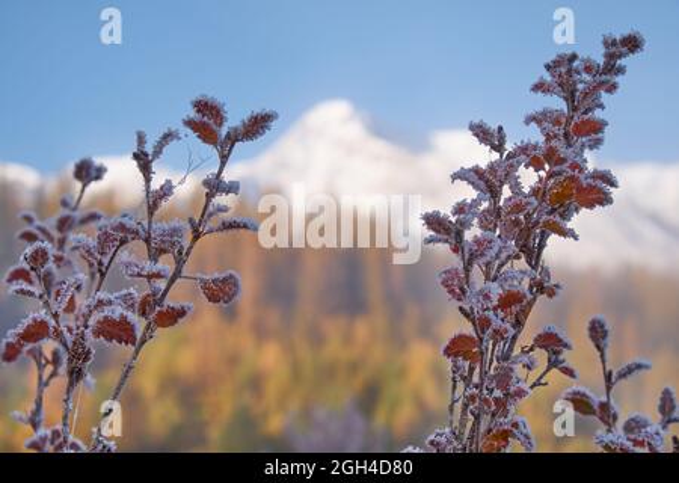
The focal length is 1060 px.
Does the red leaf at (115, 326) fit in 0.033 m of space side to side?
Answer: Yep.
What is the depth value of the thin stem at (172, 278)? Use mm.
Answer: 409 mm.
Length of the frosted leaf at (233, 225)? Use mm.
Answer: 21 mm.
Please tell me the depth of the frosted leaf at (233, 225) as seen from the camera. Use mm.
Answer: 430 mm.
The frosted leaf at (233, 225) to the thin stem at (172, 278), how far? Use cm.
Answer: 3.6 cm.
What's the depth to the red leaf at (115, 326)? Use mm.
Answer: 403 mm.
